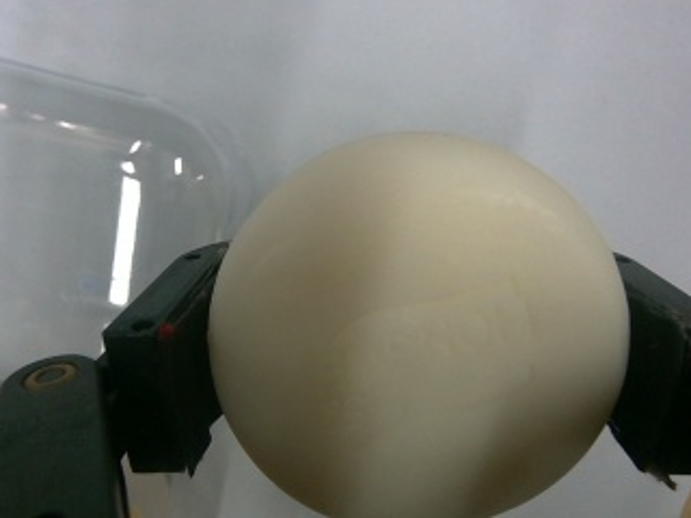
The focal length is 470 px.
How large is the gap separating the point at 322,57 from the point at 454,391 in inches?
3.77

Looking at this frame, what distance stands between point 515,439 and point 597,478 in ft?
0.38

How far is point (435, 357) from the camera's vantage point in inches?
2.66

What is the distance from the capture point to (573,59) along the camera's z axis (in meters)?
0.12

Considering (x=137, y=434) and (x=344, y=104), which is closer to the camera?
(x=137, y=434)

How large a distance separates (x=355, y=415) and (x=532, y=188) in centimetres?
4.3

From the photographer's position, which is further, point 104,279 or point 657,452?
point 104,279

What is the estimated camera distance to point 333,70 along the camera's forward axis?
4.97 inches

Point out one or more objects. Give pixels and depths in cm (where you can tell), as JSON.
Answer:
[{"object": "smooth cream-white ball", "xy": [417, 324], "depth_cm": 6.7}, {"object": "clear plastic container", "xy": [39, 227]}]

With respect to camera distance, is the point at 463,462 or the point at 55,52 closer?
the point at 463,462

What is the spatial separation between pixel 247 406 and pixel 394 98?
9.1cm

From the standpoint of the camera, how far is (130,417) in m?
0.07

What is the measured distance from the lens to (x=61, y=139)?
0.13 m

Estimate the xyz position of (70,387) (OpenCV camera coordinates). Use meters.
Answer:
(-0.037, 0.018, 0.064)

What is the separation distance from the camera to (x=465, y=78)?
0.13m

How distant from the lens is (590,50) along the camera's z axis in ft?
0.41

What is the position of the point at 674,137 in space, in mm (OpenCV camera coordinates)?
(93, -34, 129)

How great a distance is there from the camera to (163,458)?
0.07 meters
